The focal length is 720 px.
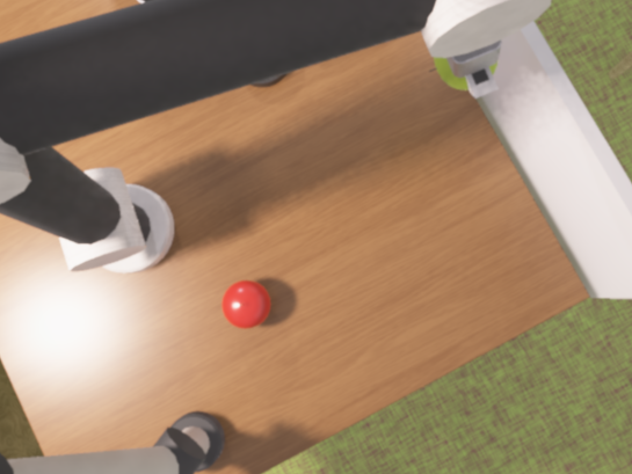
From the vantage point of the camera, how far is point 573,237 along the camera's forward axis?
43.47 inches

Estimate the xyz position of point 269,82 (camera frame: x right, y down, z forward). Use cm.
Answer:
(-7.5, -25.2, 115.7)

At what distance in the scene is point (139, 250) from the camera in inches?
40.68

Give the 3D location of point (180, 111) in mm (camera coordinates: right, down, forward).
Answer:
(-225, -208, 1182)

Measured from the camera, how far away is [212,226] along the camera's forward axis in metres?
1.16

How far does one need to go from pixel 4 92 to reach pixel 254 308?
2.102 feet

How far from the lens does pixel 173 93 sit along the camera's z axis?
529 millimetres

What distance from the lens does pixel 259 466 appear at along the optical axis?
1131 millimetres

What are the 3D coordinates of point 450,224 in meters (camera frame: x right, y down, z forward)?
(0.216, -0.021, 1.143)

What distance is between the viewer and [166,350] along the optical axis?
1.15 metres

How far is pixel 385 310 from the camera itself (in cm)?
113.9

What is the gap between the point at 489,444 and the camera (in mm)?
2015

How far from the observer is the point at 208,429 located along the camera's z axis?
3.627 ft
